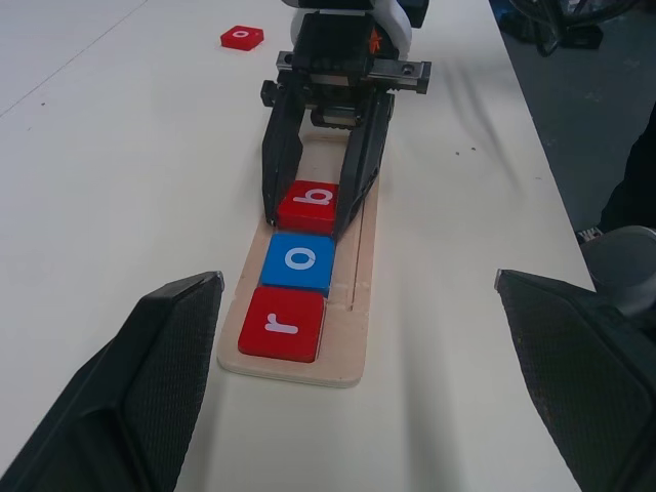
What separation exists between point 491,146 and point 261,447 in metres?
0.227

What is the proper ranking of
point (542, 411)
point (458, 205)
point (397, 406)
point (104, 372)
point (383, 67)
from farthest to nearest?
point (458, 205) → point (383, 67) → point (397, 406) → point (542, 411) → point (104, 372)

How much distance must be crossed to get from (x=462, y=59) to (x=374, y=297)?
0.269 metres

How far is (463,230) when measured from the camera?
214 millimetres

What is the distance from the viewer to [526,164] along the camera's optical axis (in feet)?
0.825

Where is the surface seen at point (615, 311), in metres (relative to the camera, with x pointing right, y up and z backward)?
(0.052, -0.011, -0.072)

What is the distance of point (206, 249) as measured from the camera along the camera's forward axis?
0.674 ft

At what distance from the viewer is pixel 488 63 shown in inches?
13.63

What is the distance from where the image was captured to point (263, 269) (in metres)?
0.184

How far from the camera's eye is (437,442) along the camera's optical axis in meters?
0.146

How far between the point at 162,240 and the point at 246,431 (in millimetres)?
110

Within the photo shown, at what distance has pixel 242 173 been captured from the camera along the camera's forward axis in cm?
24.5

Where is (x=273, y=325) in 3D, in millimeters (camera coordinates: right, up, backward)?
(-22, -31, -165)

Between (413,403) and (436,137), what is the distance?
0.598 ft

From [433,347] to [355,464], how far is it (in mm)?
57

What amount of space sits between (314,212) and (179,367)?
131 mm

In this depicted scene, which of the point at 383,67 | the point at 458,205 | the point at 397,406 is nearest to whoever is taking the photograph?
the point at 397,406

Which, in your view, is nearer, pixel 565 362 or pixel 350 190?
pixel 565 362

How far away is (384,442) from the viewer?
0.477ft

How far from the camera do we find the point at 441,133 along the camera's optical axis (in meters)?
0.274

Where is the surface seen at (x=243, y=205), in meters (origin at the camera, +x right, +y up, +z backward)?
(-0.047, 0.025, -0.227)

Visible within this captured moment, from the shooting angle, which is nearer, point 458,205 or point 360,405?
point 360,405

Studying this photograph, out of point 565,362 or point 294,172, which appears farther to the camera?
point 294,172
